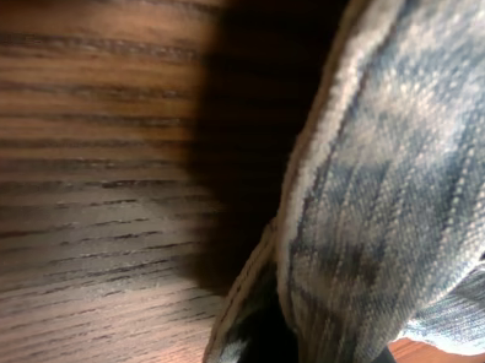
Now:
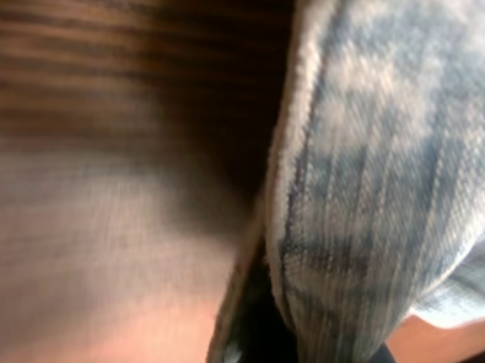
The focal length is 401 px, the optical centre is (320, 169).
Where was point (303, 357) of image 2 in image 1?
on the gripper
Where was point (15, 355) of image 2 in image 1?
out of view
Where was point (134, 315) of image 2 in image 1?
out of view
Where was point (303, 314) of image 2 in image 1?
on the gripper
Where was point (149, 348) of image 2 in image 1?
out of view
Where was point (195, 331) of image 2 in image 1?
out of view
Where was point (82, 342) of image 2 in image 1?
out of view
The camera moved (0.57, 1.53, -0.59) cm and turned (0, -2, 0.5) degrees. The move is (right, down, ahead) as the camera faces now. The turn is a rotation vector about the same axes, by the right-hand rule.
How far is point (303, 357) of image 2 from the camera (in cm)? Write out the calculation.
Match in image 1: it moves with the camera, so can't triangulate
Depth ≈ 7.2 cm
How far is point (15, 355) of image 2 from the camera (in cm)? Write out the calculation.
Match in image 1: out of view, so can't triangulate
Depth ≈ 9.9 cm
